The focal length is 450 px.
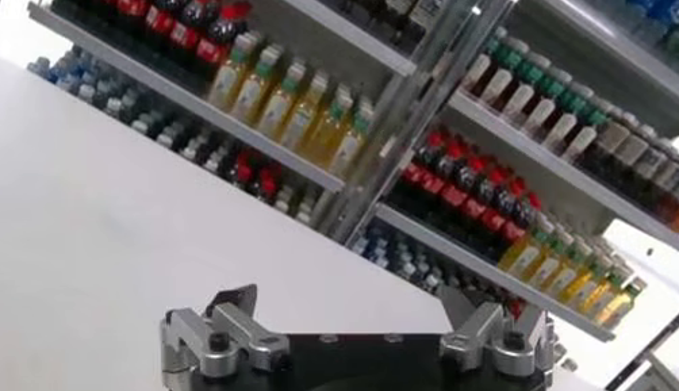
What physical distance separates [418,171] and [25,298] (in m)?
1.026

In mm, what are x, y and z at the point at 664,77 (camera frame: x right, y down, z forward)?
(874, -316, 1212)

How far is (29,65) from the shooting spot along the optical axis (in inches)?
43.59

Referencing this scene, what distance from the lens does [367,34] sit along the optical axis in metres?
1.094

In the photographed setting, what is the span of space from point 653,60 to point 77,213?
138.9 centimetres

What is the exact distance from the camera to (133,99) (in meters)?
1.238

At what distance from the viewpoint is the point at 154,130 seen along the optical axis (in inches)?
48.32

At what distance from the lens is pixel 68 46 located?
5.087 ft

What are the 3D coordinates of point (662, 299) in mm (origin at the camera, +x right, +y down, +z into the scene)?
(1427, 460, 2017)

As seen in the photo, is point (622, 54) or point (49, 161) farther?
point (622, 54)

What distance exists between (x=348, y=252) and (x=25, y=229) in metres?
0.424

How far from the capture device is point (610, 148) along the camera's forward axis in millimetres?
1267

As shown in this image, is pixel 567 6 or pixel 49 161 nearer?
pixel 49 161

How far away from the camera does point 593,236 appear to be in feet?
5.084

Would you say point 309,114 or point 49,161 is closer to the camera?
point 49,161

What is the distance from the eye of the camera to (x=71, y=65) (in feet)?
4.050

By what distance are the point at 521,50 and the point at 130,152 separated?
102.9cm

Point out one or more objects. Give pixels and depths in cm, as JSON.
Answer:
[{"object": "drink shelves", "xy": [434, 106], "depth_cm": 105.8}]
